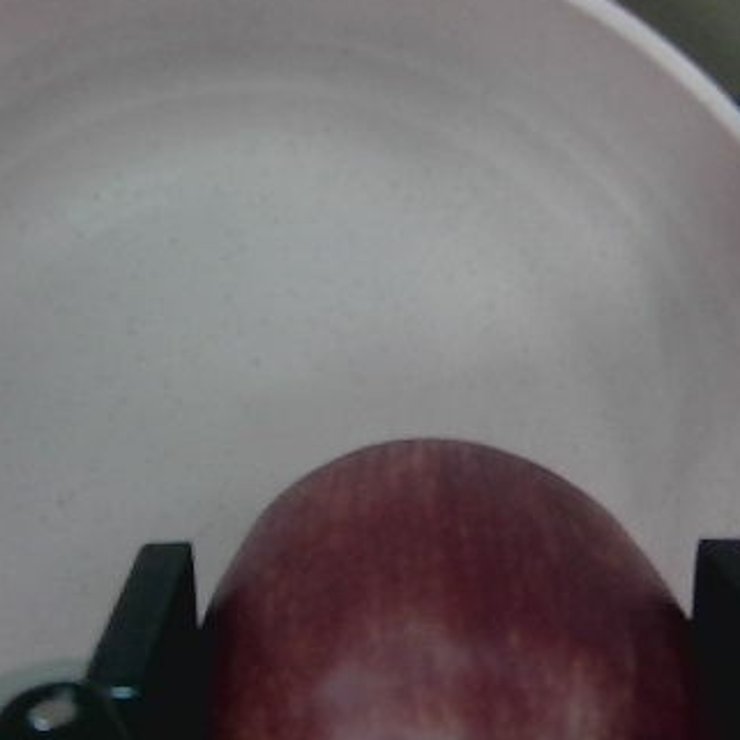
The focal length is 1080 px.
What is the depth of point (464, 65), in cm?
16.0
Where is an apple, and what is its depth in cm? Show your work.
Position in the image: (452, 662)
Edge pixels: (210, 663), (692, 663)
Span in the image = 692 - 210 = 482 px
Physical span ≈ 5.4 cm
Distance = focal length * physical span / span in the image = 1080 * 5.4 / 482 = 12.1 cm
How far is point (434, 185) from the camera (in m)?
0.173
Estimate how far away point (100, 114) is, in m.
0.171
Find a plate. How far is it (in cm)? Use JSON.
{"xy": [171, 197], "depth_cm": 17.6}
